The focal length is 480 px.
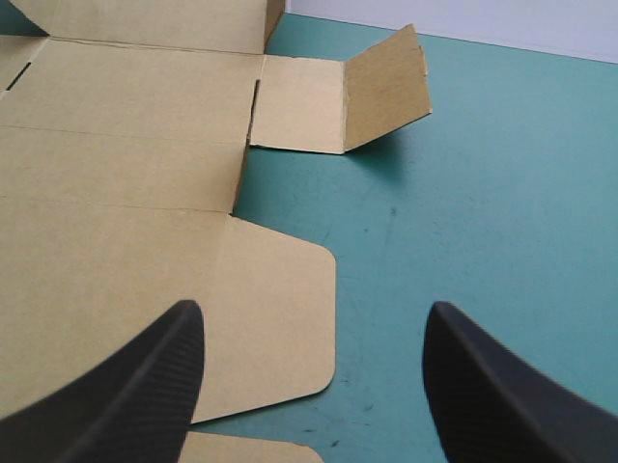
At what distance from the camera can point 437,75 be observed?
60.7cm

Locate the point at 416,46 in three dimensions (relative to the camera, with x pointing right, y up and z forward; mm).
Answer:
(118, 177, 521)

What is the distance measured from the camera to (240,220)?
1.407 feet

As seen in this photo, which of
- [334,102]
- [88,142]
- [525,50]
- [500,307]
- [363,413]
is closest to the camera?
[363,413]

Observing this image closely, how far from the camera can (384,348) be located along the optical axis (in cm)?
35.6

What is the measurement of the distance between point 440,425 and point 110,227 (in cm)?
36.8

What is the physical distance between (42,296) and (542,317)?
1.281 ft

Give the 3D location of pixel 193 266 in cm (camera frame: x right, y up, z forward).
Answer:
(-9.4, -4.8, 39.3)

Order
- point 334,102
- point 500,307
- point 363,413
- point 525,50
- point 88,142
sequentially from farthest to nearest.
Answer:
point 525,50 → point 334,102 → point 88,142 → point 500,307 → point 363,413

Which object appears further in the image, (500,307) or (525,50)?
(525,50)

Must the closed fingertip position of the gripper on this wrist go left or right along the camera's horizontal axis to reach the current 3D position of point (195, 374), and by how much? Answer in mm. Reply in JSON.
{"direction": "left", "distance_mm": 28}

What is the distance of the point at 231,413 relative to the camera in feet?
1.046

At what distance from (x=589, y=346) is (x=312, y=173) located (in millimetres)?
276

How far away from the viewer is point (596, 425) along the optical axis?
6.9cm

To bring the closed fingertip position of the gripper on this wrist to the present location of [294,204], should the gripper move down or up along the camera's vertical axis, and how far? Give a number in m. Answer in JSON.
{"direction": "up", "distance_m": 0.037}

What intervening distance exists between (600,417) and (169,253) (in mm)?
365

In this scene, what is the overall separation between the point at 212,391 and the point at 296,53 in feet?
1.452

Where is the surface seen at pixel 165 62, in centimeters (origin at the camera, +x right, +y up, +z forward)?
(-17.4, 18.0, 58.8)

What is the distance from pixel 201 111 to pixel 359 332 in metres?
0.306

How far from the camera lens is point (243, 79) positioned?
57.6 cm

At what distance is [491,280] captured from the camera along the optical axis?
40.4 cm

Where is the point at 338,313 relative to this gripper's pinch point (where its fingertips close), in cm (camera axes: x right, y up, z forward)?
(2.3, -4.9, 25.1)

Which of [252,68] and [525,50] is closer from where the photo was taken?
[252,68]

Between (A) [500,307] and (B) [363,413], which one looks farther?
(A) [500,307]

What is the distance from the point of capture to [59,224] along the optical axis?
0.415 metres

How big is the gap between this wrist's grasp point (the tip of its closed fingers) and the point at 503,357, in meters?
0.047

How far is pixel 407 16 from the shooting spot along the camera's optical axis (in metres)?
0.695
